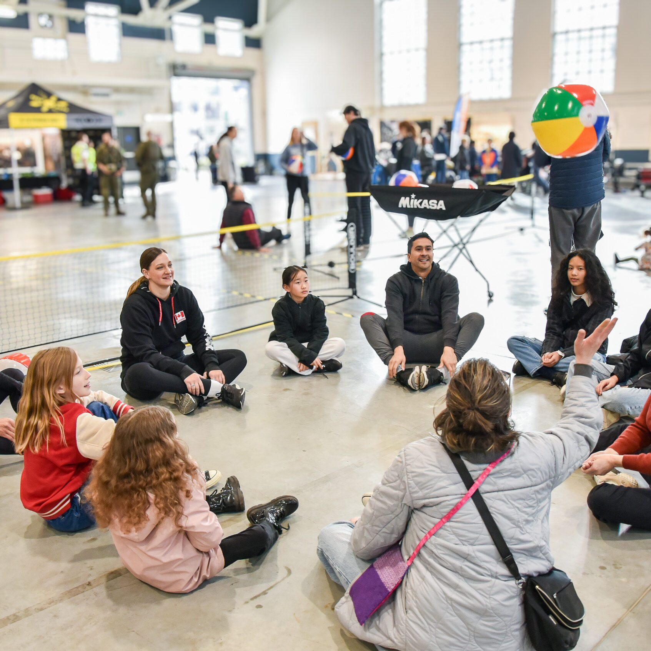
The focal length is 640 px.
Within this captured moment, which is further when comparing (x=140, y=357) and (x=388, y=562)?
(x=140, y=357)

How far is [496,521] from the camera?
1.95m

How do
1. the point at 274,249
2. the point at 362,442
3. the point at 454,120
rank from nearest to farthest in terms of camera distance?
1. the point at 362,442
2. the point at 274,249
3. the point at 454,120

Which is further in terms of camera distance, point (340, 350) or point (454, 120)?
point (454, 120)

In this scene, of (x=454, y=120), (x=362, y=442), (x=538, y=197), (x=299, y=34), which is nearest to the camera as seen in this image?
(x=362, y=442)

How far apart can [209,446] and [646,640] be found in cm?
245

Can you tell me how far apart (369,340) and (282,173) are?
28206 millimetres

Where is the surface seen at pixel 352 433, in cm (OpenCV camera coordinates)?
(17, 67, 395)

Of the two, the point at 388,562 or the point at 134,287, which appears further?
the point at 134,287

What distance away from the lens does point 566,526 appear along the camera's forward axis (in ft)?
9.75

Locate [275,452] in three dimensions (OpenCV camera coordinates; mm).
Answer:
(-292, 743, 3746)

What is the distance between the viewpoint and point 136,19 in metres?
25.9

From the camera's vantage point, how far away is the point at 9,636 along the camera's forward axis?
237 cm

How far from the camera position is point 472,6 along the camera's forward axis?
24.2m

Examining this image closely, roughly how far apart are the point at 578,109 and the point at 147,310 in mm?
3728

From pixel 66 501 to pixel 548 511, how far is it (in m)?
2.11

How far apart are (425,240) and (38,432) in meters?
3.00

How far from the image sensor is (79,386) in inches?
114

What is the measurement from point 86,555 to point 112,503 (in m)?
0.71

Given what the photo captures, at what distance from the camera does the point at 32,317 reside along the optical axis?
268 inches

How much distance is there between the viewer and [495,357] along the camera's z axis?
205 inches

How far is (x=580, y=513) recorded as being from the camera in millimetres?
3076

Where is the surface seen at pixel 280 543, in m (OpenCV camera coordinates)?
(-0.20, 0.99, 2.91)
